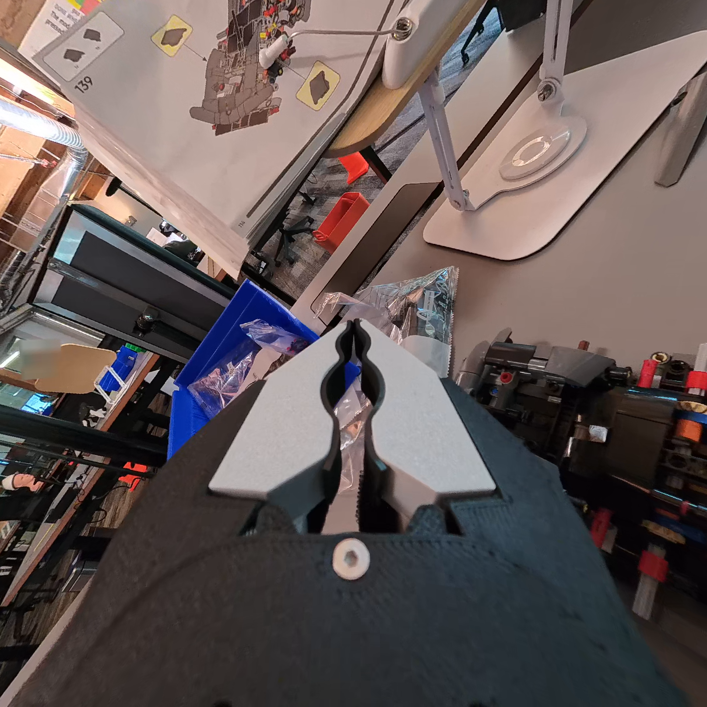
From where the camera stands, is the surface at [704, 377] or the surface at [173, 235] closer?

the surface at [704, 377]

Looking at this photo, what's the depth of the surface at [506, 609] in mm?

about 44 millimeters

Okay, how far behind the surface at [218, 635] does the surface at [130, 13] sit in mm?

about 168 millimeters

